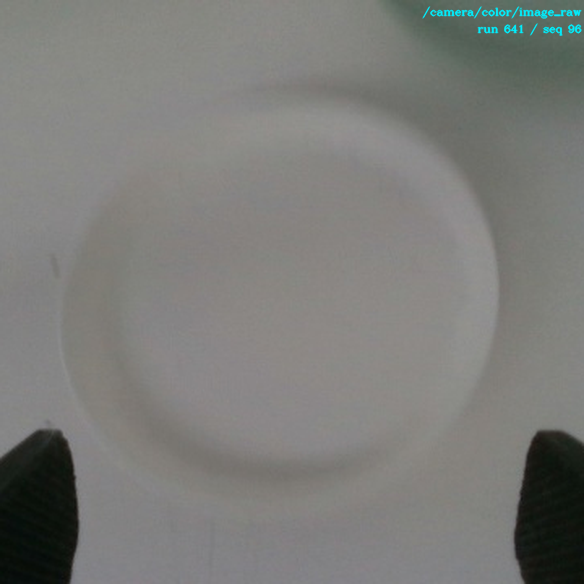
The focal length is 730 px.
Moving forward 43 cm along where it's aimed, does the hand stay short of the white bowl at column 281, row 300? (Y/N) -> N
